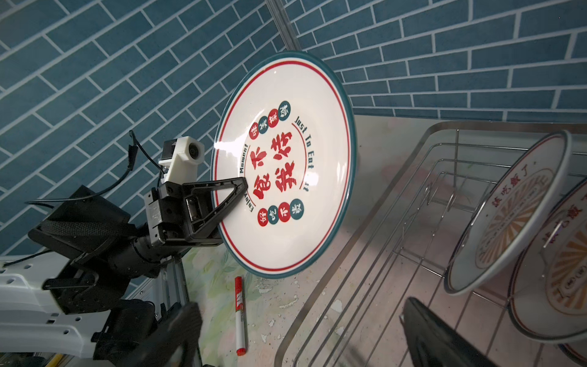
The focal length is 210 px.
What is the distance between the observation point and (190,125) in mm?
618

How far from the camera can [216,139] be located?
26.2cm

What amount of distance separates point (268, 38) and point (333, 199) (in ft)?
2.344

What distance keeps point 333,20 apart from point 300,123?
0.532m

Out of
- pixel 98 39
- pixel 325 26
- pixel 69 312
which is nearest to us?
pixel 69 312

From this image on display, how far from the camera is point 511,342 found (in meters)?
0.227

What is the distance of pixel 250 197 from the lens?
0.228 metres

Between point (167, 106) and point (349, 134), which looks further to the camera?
point (167, 106)

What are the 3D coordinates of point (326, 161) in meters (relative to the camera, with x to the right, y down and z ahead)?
(0.023, -0.023, 0.166)

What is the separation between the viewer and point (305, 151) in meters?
0.184

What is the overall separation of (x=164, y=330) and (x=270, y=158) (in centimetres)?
16.0

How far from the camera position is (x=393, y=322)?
29.1 centimetres

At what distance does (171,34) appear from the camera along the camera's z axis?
21.11 inches

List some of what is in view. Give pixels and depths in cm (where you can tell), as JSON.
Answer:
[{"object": "big white plate", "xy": [286, 165], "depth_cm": 19.8}, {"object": "red marker", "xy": [239, 314], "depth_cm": 40.7}, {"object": "dish rack", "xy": [381, 203]}]

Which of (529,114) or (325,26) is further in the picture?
(325,26)

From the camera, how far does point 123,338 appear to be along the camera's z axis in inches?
13.03

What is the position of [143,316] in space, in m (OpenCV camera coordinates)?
(-0.279, 0.209, 0.369)

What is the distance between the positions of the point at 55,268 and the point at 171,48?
0.538 m
